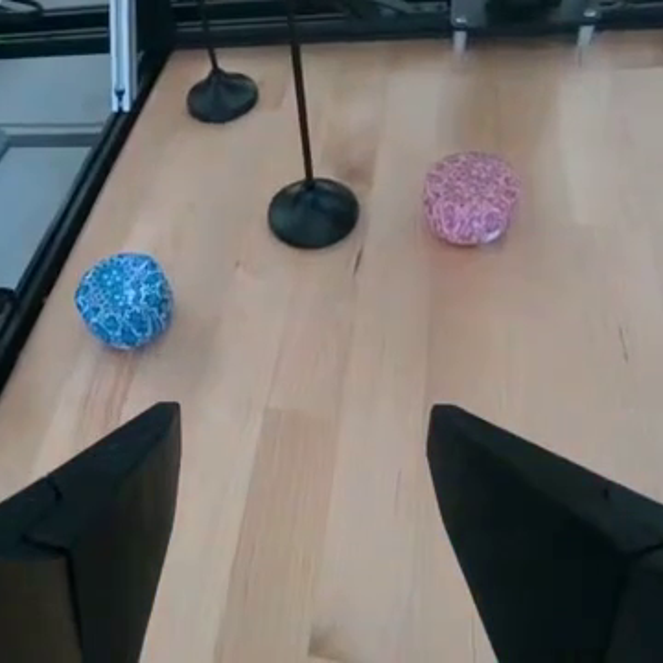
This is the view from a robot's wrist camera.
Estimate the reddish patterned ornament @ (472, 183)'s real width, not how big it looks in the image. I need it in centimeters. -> 5.9 cm
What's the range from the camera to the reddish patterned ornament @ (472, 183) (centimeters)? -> 39.7 cm
